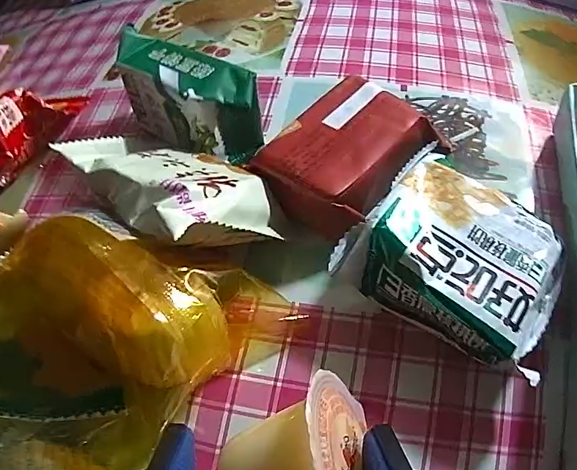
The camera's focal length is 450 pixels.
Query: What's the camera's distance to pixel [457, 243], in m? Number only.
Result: 0.136
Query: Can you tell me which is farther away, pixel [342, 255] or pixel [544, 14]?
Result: pixel [544, 14]
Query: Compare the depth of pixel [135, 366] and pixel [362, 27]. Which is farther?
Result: pixel [362, 27]
